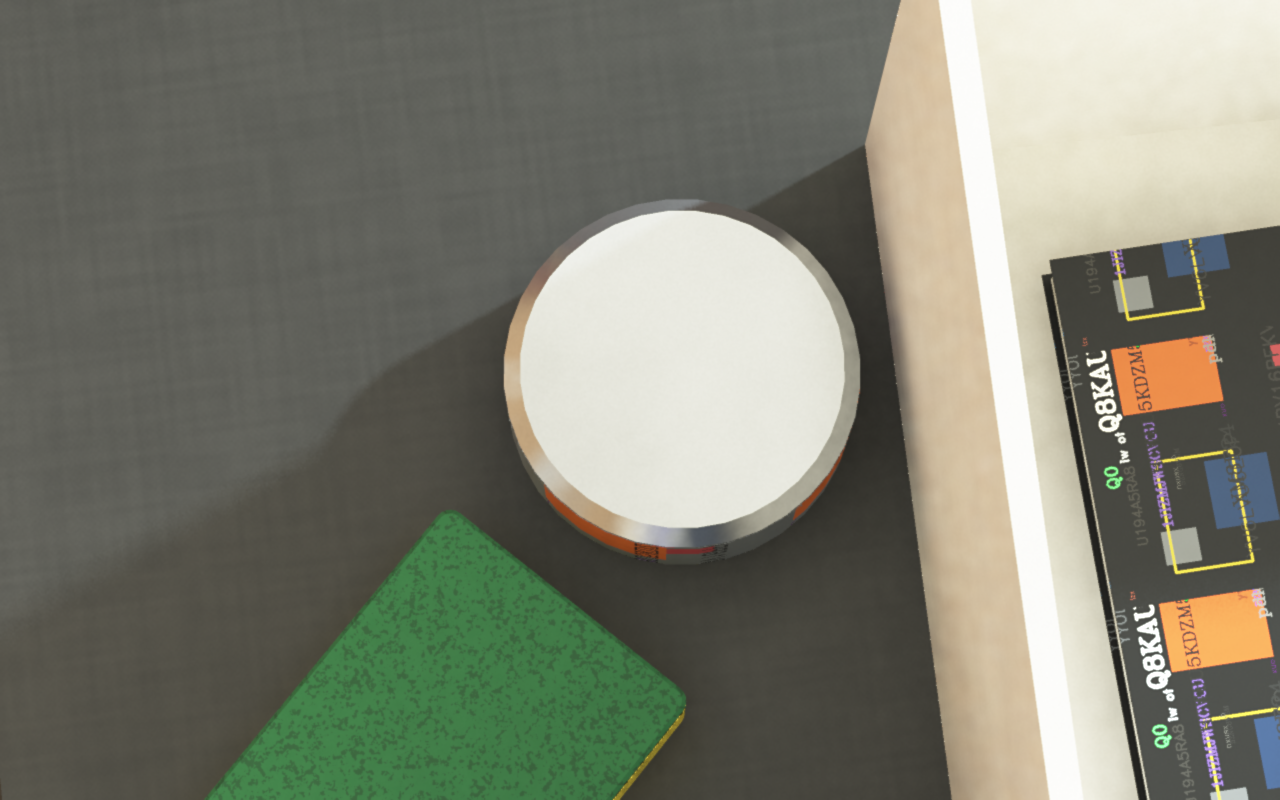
- If I drew a straight line from the can at (x=681, y=381) to the point at (x=566, y=403), how long would it be, in millimeters?
- 28 millimetres
- Is the gap between the camera and the can at (x=681, y=381) smaller than 490 millimetres? (Y/N)
- N
- So which is further, the point at (x=1005, y=763) or the point at (x=86, y=681)?
- the point at (x=86, y=681)
- Please tell me the depth of the point at (x=1046, y=98) as seen from the camera. (Unit: millimeters)
- 742 millimetres
- From this vantage point, how far off is the point at (x=1245, y=538), in millimeters?
- 745 millimetres
- Estimate the real-world distance between the point at (x=1005, y=763) and the point at (x=86, y=681). (Unit: millimeters)
- 239 millimetres
